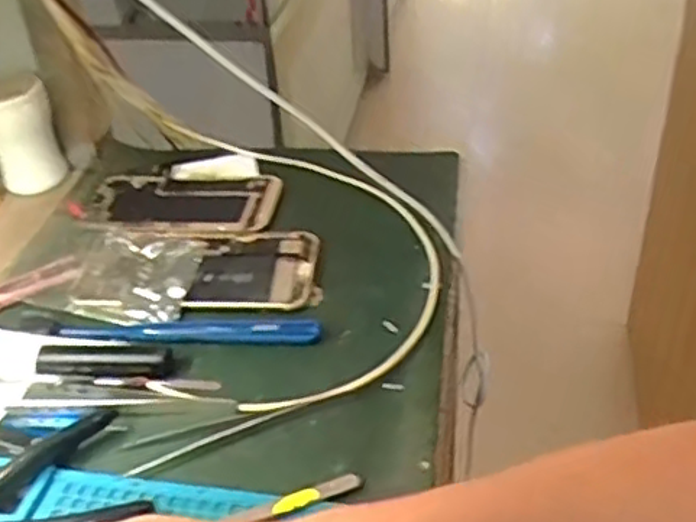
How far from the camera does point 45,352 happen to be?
479 millimetres

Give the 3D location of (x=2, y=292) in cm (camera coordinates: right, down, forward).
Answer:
(-22.5, 2.1, 52.8)

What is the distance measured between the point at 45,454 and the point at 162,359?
0.263 feet

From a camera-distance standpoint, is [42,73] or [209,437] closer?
[209,437]

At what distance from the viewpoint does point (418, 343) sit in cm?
47.4

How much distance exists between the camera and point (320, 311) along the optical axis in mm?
510

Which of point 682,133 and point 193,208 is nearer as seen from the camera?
point 193,208

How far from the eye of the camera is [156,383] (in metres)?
0.46

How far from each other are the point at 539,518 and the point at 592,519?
2.2cm

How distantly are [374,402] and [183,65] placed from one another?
3.128 ft

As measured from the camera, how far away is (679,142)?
1.07 m

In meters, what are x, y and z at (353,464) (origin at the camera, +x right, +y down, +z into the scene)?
(0.003, 0.104, 0.415)

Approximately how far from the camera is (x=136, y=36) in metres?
1.26

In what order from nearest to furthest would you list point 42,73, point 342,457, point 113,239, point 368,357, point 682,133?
1. point 342,457
2. point 368,357
3. point 113,239
4. point 42,73
5. point 682,133

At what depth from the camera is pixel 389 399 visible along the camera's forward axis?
1.453ft

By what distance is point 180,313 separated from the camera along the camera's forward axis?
50.6 centimetres

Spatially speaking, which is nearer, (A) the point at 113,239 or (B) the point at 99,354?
(B) the point at 99,354

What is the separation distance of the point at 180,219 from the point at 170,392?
0.18 meters

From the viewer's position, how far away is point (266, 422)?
0.44 meters

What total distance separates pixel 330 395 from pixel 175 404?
0.09 m

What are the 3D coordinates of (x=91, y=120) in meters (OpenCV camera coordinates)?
(-0.205, -0.112, 0.646)

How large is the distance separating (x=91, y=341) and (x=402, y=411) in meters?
0.19

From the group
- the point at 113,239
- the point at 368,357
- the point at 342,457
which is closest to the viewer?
the point at 342,457
